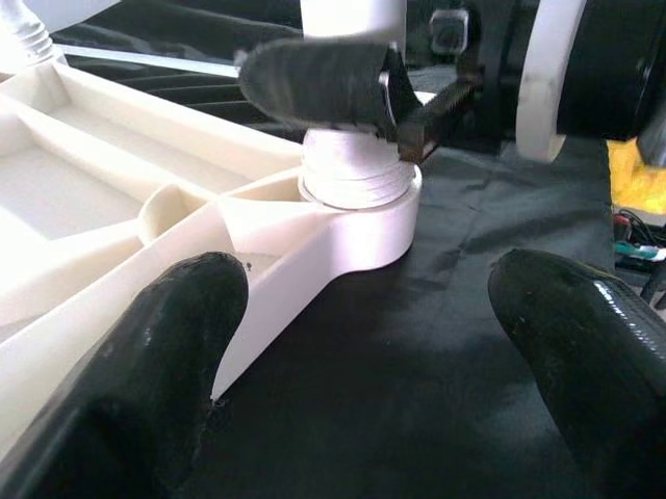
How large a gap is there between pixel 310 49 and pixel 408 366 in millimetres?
116

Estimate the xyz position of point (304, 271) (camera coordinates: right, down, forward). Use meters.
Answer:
(-0.013, 0.010, 0.175)

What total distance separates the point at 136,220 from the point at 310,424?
0.117m

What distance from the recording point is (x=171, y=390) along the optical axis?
64 mm

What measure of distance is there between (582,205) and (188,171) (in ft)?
0.744

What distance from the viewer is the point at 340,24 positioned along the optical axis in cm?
13.2

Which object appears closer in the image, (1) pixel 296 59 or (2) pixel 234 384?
(1) pixel 296 59

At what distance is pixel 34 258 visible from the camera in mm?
176

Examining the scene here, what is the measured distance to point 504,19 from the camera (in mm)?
114

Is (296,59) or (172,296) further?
(296,59)

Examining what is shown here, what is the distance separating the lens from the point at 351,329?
0.571ft

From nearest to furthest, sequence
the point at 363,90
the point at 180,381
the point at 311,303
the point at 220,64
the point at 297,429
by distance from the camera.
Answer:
the point at 180,381, the point at 363,90, the point at 297,429, the point at 311,303, the point at 220,64

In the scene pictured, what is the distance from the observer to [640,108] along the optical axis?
110 millimetres

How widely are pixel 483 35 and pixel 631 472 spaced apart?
111 millimetres

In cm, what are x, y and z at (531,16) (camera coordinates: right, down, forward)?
(5.3, -6.2, 11.2)

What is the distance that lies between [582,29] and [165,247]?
0.160 m

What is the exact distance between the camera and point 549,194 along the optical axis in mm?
231

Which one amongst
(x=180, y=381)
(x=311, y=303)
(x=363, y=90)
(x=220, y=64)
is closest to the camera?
(x=180, y=381)

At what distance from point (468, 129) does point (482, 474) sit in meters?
0.110

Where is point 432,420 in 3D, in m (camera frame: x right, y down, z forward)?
(0.033, 0.060, 0.144)

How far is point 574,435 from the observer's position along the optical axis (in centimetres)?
7.2

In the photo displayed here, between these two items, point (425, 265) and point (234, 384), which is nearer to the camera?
point (234, 384)

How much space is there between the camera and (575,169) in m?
0.247
